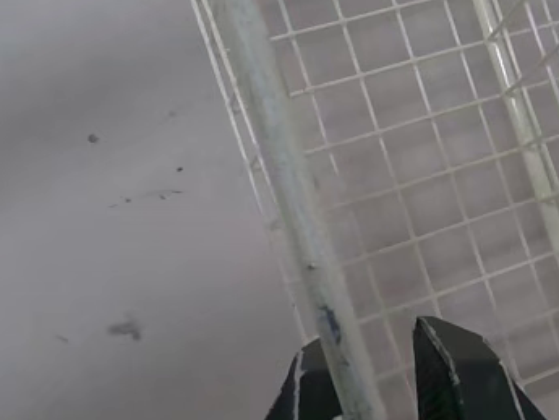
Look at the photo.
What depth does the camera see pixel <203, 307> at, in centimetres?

around 16.3cm

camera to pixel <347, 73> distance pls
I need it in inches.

around 6.9in

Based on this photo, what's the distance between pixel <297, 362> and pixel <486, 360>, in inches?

around 0.9in

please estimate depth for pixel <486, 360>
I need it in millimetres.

around 73mm

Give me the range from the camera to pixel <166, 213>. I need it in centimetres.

around 16.7cm

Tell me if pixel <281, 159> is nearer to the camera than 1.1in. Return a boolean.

false

